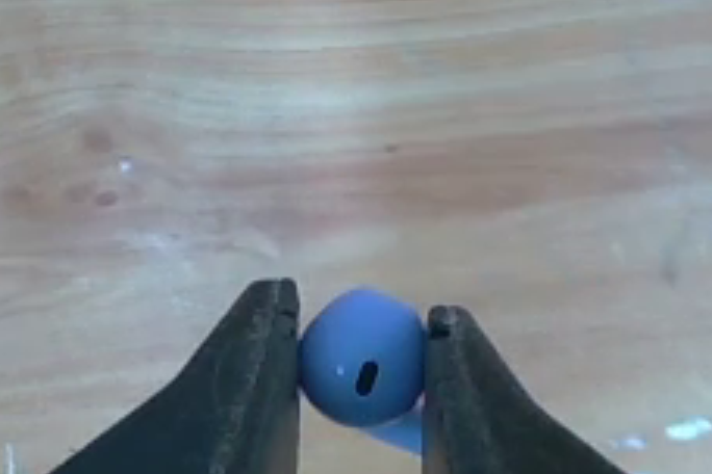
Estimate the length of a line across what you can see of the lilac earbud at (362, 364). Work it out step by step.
Physical span ≈ 1.6 cm
Edges: (362, 288), (362, 428)
Span in the image = 428 - 288 = 140 px
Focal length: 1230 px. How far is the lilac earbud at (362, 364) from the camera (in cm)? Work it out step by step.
Depth = focal length * physical span / span in the image = 1230 * 1.6 / 140 = 14.1 cm
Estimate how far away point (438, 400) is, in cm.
11.1
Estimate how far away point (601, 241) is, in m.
0.230
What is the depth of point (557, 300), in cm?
23.2
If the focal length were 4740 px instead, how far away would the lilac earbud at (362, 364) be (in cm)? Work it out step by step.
Depth = focal length * physical span / span in the image = 4740 * 1.6 / 140 = 54.2 cm
